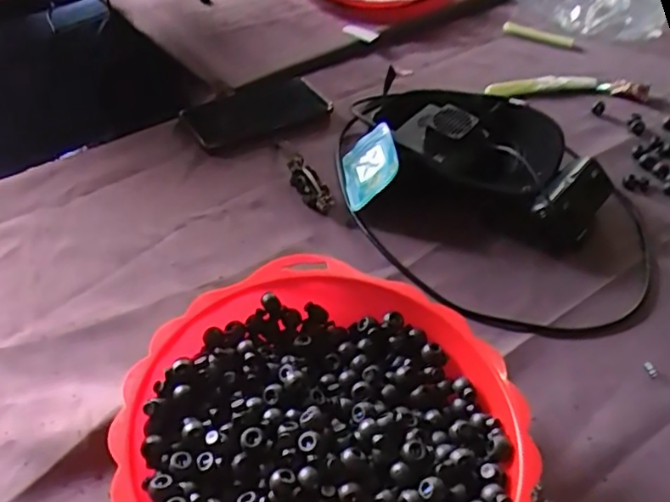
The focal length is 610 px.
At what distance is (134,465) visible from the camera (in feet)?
1.145

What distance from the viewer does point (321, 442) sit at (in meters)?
0.364

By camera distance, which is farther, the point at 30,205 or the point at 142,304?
the point at 30,205

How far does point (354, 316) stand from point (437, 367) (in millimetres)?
71

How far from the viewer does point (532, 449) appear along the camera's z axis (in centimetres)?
37.2

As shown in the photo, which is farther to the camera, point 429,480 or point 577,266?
point 577,266

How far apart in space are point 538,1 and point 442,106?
0.429 meters

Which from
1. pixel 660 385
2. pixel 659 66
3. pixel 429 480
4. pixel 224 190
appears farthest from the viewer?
pixel 659 66

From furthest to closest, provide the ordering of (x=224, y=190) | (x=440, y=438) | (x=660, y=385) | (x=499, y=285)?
(x=224, y=190)
(x=499, y=285)
(x=660, y=385)
(x=440, y=438)

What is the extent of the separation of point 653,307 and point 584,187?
0.126 meters

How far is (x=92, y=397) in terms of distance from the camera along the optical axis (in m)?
0.437

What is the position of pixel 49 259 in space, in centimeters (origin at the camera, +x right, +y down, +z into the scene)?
(-25.6, 0.8, 54.1)

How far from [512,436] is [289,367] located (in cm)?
14.8

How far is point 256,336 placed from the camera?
17.40 inches

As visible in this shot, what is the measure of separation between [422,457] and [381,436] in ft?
0.088

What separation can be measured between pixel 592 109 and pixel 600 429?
436mm

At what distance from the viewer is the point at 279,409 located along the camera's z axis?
0.384m

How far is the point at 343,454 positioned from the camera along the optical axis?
1.185 feet

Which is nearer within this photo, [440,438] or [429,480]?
[429,480]

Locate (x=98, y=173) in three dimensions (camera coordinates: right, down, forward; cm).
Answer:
(-24.1, -7.9, 62.2)

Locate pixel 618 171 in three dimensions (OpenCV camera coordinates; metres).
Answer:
(0.302, -0.084, 0.676)

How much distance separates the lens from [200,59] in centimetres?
88.1

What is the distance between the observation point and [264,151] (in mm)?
661
